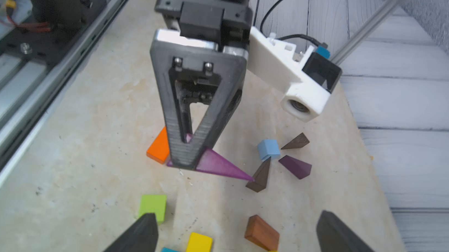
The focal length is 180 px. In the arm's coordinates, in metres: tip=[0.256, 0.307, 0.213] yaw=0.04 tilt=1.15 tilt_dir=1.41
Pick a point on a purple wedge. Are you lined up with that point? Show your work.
Purple wedge: at (222, 164)
Where the gripper would land if lowered vertically: (177, 243)
Error right in the image ≈ -0.004 m
Error up in the image ≈ 0.034 m
Image right, in the arm's axes = (cos(yaw), sin(yaw)) = (cos(0.04), sin(0.04)) = (0.999, 0.040)
Image up, in the arm's axes = (-sin(yaw), cos(yaw)) = (-0.040, 0.999)
Move = error right · image right + error up · image up = -0.004 · (0.999, 0.040) + 0.034 · (-0.040, 0.999) = (-0.005, 0.034) m
Target = tip + move = (0.256, 0.307) + (-0.005, 0.034) = (0.251, 0.341) m
Distance to move = √((-0.005)² + 0.034²) = 0.034 m
Lined up (within 0.02 m)? 0.034 ≥ 0.02, so no
